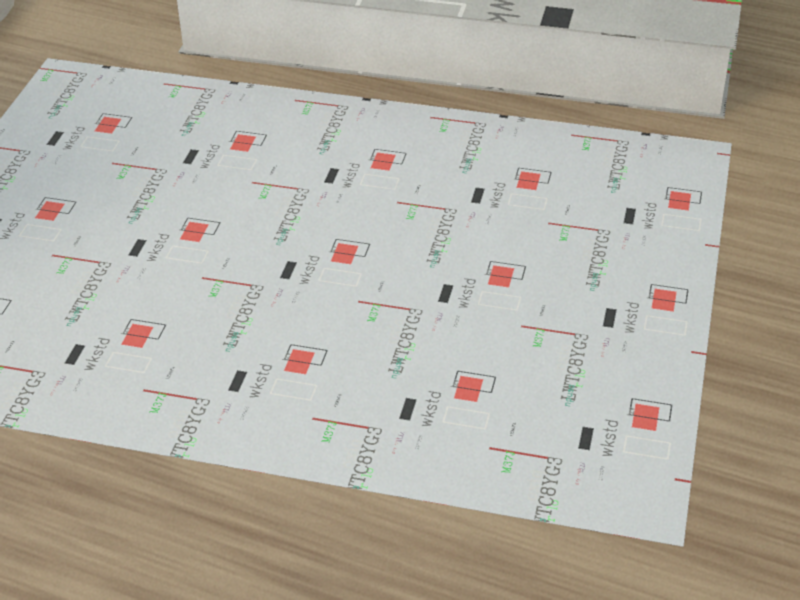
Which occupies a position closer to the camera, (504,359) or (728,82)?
(504,359)

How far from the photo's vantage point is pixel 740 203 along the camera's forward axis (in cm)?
55.4

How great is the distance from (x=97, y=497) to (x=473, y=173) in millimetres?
205

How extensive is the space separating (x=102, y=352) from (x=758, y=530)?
8.84 inches

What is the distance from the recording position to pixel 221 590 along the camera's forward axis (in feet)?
1.382

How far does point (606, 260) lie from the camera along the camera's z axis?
529mm

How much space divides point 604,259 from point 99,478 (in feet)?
0.651

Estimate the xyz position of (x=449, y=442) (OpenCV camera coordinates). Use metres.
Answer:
(0.016, 0.046, 0.463)

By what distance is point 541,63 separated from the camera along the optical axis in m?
0.601

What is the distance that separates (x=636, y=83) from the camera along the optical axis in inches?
23.47

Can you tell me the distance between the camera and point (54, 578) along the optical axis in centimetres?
42.5

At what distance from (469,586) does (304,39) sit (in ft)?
0.937

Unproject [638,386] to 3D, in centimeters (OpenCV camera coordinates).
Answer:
(7.9, 2.9, 48.1)

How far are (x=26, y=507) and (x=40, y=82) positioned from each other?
0.240m

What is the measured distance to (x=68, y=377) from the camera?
1.599ft

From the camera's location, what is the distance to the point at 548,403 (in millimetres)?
475

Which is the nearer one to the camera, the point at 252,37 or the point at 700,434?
the point at 700,434

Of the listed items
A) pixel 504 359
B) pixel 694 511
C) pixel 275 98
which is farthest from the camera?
pixel 275 98

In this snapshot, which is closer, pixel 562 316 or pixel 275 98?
pixel 562 316

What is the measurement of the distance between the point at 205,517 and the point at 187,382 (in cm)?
5.9

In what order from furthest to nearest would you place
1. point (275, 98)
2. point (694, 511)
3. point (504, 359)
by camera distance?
point (275, 98)
point (504, 359)
point (694, 511)

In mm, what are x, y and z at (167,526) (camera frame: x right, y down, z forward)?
(-71, 69, 439)

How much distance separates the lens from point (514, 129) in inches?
23.30
